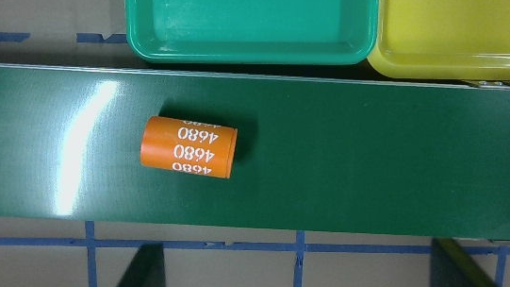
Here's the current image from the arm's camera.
Forward gap along the tool axis between gripper tips and the orange cylinder? In centimeters, please. Tell me briefly.
Estimated 22.7 cm.

L/R offset to the orange cylinder from the tips? In centimeters, please. Tell me briefly.
Roughly 8.0 cm to the left.

